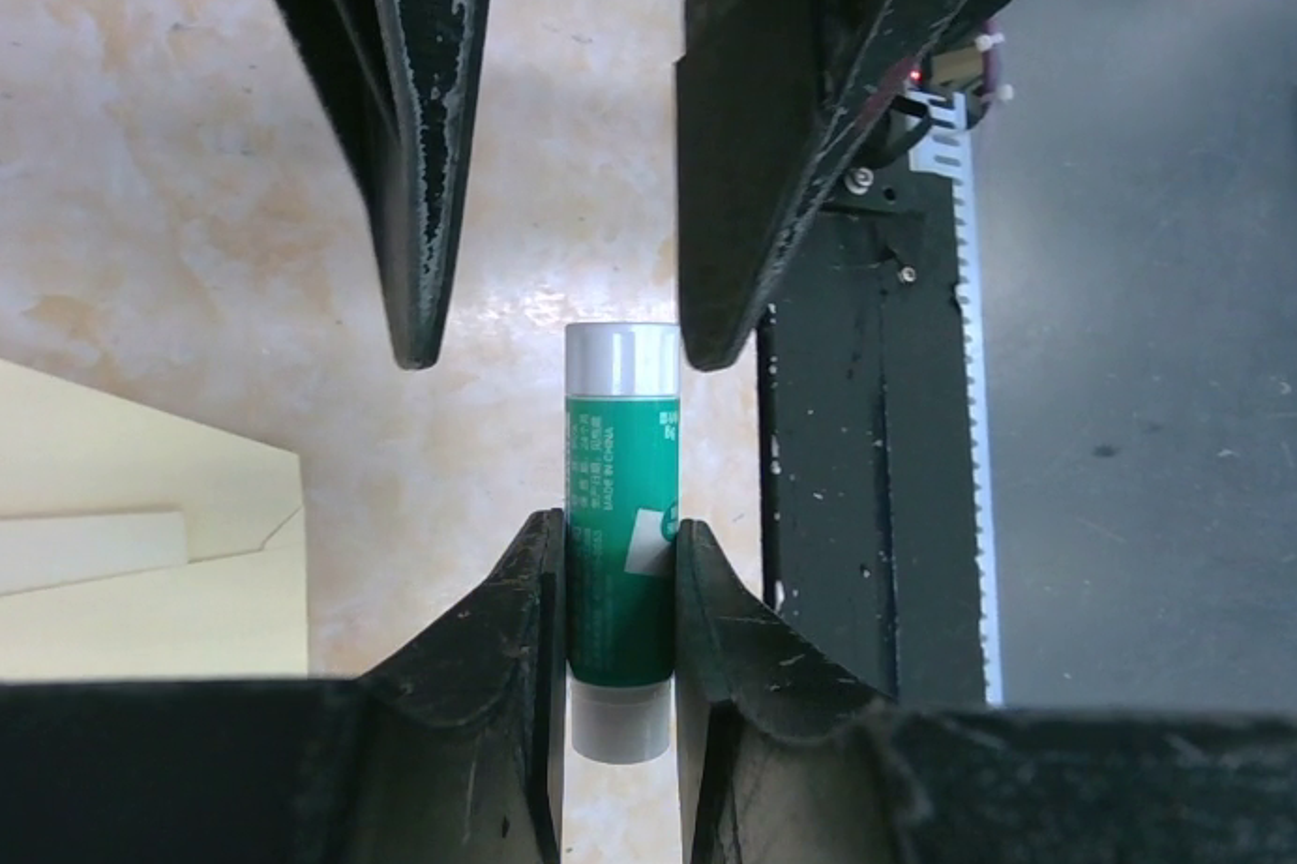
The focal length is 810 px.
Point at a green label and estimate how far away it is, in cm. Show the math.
Location: (621, 428)
Opposite edges: (622, 398), (622, 685)
Apparent span = 685 - 398 = 287 px
Physical span: about 4.7 cm
Distance from the camera = focal length * physical span / apparent span = 810 * 4.7 / 287 = 13.3 cm
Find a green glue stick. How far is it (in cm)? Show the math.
Location: (621, 357)
Opposite edges: (620, 763), (623, 323)
Apparent span = sqrt((623 - 620)^2 + (763 - 323)^2) = 440 px
Physical span: about 7.3 cm
Distance from the camera = focal length * physical span / apparent span = 810 * 7.3 / 440 = 13.4 cm
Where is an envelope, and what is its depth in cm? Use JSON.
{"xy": [59, 531], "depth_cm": 27.1}
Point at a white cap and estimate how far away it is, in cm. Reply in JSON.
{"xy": [621, 716], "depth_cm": 13.3}
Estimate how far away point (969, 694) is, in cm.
39.6
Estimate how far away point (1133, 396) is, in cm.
46.1
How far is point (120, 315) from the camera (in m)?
0.29
